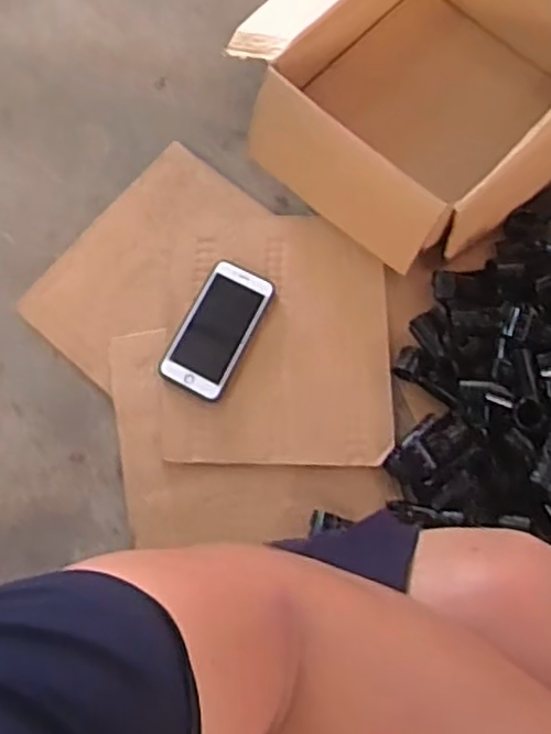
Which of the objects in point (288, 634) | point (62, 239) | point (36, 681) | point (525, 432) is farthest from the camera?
point (62, 239)

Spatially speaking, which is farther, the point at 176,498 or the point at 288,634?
the point at 176,498

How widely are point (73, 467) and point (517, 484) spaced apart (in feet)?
1.56

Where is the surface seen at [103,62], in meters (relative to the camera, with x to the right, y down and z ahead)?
(-0.237, -0.417, 0.939)

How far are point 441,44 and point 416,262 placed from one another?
30.2 cm

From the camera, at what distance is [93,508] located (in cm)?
83.9

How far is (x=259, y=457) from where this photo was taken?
0.84 m

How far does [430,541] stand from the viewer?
0.42 m

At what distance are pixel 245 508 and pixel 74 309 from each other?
0.30 m

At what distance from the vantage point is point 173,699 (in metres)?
0.26

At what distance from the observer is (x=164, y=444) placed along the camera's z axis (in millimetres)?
837

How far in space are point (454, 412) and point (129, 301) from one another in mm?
391

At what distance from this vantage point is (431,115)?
945 millimetres

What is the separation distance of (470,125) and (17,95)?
1.986 feet

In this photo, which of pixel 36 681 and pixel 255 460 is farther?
pixel 255 460

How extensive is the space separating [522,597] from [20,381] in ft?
2.10

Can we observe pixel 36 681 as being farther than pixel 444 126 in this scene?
No

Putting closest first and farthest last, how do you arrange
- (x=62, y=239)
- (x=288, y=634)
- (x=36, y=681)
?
(x=36, y=681) < (x=288, y=634) < (x=62, y=239)

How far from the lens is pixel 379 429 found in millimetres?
842

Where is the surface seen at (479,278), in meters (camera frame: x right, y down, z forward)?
(0.236, -0.106, 0.869)

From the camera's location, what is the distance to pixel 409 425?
0.86 m

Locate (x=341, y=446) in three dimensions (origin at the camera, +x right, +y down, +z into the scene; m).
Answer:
(0.070, 0.082, 0.844)

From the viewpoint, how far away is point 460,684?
1.054ft
